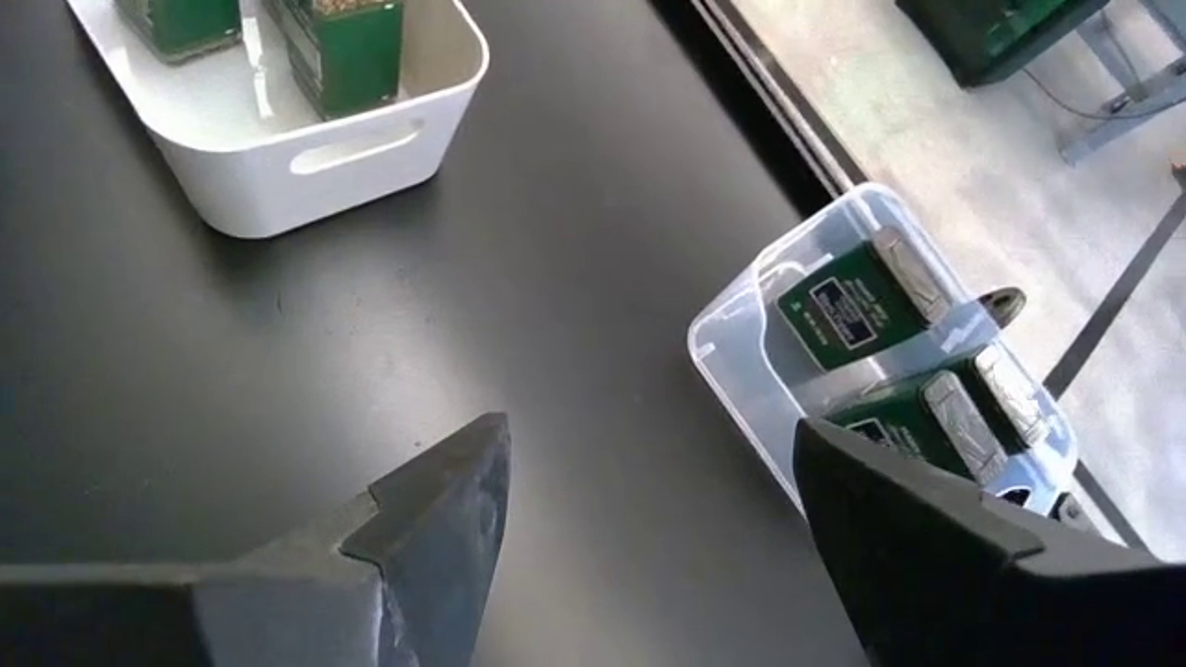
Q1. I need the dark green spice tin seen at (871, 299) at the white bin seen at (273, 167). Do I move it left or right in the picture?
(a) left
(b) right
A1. (a)

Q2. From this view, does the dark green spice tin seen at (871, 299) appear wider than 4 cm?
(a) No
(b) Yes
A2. (b)

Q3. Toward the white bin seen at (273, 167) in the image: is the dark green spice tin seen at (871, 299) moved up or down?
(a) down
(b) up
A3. (b)

